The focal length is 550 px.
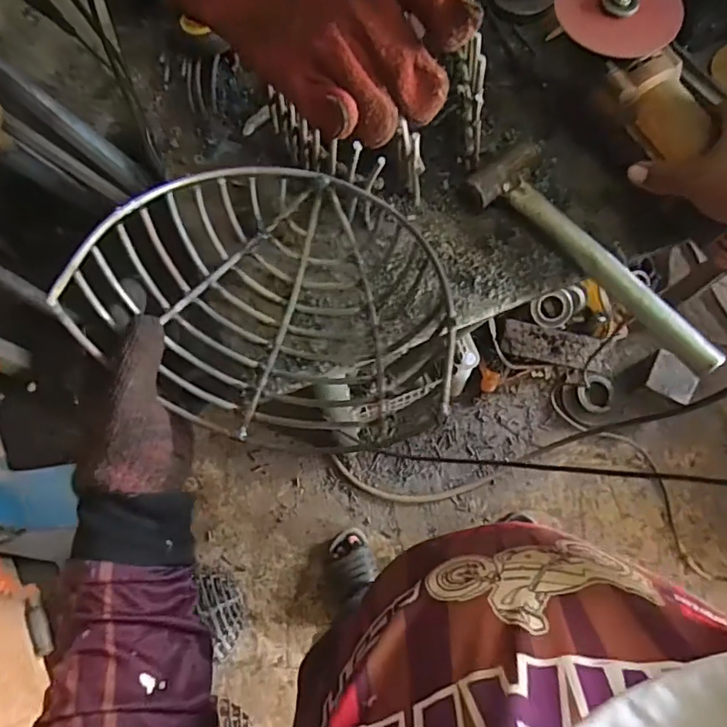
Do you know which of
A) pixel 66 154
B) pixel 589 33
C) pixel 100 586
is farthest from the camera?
pixel 66 154

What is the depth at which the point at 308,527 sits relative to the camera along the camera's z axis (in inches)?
50.24

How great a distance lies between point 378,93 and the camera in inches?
14.99

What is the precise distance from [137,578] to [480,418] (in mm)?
1068

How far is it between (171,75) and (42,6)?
0.397 m

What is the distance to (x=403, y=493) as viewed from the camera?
128.6 centimetres

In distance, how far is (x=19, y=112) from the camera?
1004mm

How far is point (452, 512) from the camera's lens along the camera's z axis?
1.271 metres

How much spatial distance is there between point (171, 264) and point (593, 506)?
115.7 cm

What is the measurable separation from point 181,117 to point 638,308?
0.440 m

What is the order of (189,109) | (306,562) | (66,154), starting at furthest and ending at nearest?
(306,562)
(66,154)
(189,109)

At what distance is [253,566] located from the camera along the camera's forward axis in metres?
1.259

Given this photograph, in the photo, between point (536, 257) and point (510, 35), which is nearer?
point (536, 257)

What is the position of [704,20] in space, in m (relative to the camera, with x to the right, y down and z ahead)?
(0.308, -0.310, 0.500)

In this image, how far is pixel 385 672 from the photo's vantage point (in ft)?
0.937

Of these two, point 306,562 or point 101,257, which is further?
point 306,562

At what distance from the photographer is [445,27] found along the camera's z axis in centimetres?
36.6

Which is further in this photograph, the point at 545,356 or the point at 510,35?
the point at 545,356

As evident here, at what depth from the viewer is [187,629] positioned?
34.9cm

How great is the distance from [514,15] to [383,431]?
1.464 ft

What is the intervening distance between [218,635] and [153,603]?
0.968 m

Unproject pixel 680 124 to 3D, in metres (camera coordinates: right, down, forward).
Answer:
(0.250, -0.189, 0.437)

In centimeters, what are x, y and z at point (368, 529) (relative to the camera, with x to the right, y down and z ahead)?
(1.2, 38.0, 127.1)
